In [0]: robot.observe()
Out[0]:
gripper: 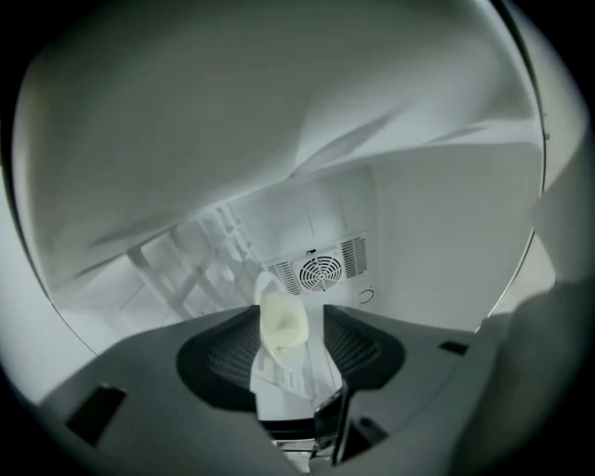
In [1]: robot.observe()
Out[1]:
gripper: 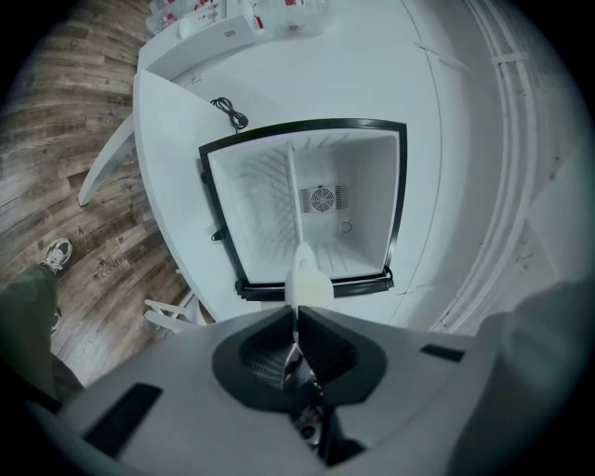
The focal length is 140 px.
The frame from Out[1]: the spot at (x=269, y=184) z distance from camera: 19 in
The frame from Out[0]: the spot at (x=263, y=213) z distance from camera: 8 in
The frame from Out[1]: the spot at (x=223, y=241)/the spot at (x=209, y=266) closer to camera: the spot at (x=209, y=266)
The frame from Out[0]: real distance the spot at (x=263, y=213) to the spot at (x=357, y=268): 8 in
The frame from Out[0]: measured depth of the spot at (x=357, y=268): 11 in
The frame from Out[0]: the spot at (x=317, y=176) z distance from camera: 8 in
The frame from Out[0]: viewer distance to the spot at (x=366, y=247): 10 in
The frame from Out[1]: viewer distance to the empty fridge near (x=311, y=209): 20 in
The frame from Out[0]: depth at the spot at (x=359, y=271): 11 in
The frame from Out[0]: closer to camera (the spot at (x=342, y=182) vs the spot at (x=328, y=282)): the spot at (x=342, y=182)
